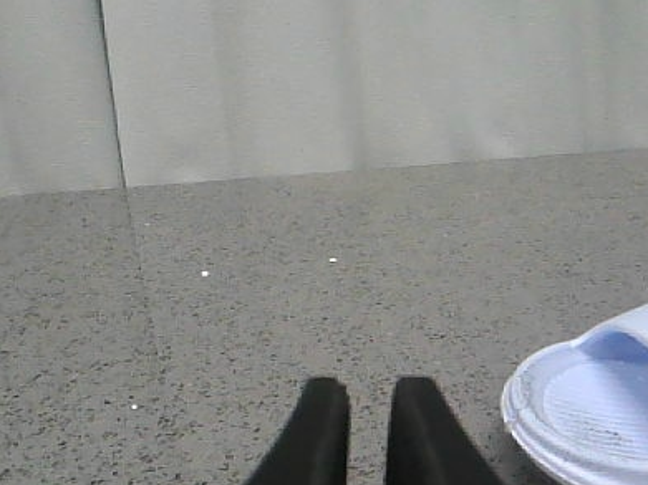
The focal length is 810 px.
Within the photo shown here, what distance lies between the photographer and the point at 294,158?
0.626m

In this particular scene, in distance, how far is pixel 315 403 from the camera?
0.103 meters

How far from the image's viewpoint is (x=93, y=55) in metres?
0.592

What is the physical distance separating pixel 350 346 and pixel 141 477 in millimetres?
111

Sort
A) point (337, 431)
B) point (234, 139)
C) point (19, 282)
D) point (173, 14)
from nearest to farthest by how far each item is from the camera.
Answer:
point (337, 431)
point (19, 282)
point (173, 14)
point (234, 139)

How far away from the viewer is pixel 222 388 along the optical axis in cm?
34.6

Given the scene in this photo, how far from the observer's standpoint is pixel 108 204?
0.602m

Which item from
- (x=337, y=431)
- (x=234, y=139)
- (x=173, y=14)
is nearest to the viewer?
(x=337, y=431)

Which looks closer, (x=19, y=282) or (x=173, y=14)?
(x=19, y=282)

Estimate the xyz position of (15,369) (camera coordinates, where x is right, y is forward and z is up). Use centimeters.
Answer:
(-13.7, 37.9, -5.7)

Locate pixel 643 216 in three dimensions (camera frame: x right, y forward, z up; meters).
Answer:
(0.194, 0.487, 0.016)

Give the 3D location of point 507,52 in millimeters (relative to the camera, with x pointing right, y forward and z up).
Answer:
(139, 606, 144)

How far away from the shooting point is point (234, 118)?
60.9cm

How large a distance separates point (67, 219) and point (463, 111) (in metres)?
0.301

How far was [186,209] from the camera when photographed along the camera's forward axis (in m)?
0.579

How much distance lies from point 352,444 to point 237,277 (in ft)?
0.568

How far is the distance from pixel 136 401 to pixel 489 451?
5.72 inches

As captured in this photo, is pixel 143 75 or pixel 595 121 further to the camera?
pixel 595 121

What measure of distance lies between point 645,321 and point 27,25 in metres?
0.476

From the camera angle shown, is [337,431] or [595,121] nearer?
[337,431]

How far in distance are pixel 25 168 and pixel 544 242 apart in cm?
38.9

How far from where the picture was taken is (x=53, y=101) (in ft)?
1.984

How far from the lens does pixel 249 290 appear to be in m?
0.437
